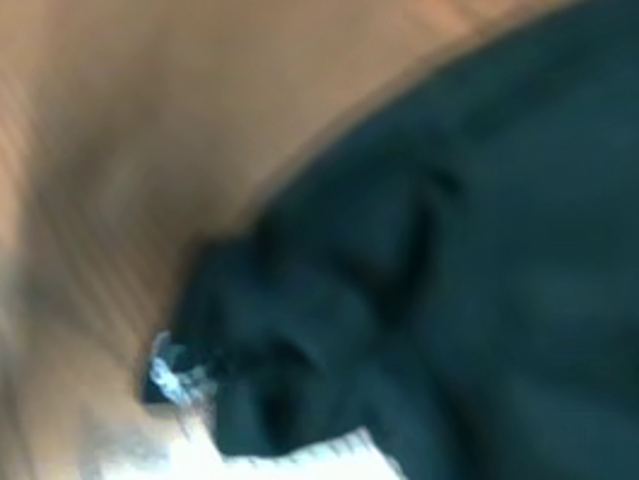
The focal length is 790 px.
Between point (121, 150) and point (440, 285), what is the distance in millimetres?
151

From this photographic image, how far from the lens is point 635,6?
278mm

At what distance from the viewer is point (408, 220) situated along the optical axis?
0.293 metres

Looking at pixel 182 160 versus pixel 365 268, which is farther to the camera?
pixel 182 160

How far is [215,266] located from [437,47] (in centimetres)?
11.9

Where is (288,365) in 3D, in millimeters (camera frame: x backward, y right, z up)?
(-295, -12, -47)

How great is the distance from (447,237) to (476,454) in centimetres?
7.7

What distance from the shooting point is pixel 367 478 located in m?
0.284

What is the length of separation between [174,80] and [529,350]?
18.1 cm

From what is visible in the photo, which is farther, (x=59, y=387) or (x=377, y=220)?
(x=59, y=387)

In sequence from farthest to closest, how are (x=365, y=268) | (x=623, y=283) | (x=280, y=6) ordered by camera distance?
(x=280, y=6) → (x=365, y=268) → (x=623, y=283)

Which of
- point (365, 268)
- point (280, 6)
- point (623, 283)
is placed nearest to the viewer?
point (623, 283)

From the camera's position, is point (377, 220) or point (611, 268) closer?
point (611, 268)

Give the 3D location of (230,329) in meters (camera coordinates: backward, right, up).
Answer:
(-0.303, -0.035, -0.035)

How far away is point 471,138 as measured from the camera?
290 mm

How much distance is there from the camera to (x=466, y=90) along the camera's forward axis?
0.961ft

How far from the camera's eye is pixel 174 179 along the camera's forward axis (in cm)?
32.8

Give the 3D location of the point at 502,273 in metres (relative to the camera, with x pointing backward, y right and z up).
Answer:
(-0.280, 0.063, -0.012)

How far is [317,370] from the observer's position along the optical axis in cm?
29.2

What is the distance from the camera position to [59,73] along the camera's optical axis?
0.356 metres

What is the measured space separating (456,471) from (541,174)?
0.349 feet

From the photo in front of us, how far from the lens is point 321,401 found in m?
0.291

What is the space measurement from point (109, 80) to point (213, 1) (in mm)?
58
